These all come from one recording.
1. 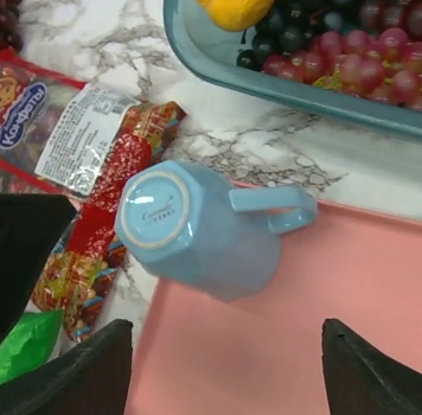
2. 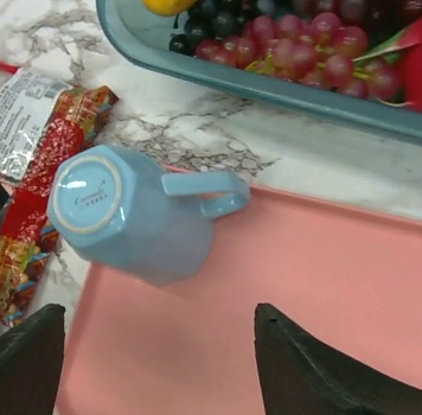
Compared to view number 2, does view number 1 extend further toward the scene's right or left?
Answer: left
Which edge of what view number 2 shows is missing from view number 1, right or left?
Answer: right
